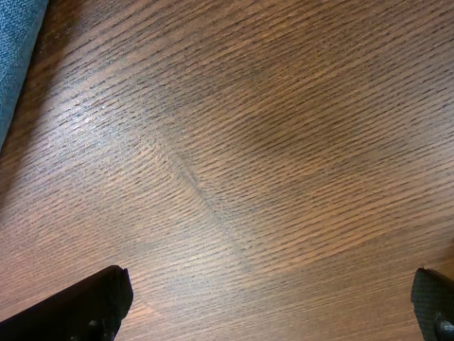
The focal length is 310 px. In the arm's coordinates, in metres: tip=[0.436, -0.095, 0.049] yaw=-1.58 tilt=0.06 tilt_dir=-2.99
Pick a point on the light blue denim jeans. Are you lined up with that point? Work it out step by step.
Light blue denim jeans: pixel (6, 19)
Spot straight below the gripper: (270, 186)
Gap right in the picture: about -0.084 m
Gap up in the picture: about 0.072 m
Picture right, in the arm's axes = (cos(yaw), sin(yaw)) = (cos(-1.58), sin(-1.58)) = (-0.009, -1.000)
Picture up, in the arm's axes = (-sin(yaw), cos(yaw)) = (1.000, -0.009)
Move = gap right * picture right + gap up * picture up = -0.084 * (-0.009, -1.000) + 0.072 * (1.000, -0.009) = (0.073, 0.083) m
New position = tip + move = (0.436, -0.095) + (0.073, 0.083) = (0.509, -0.012) m
Length of the move = sqrt(0.073^2 + 0.083^2) = 0.111 m
Lined up (within 0.02 m)? 0.111 >= 0.02, so no
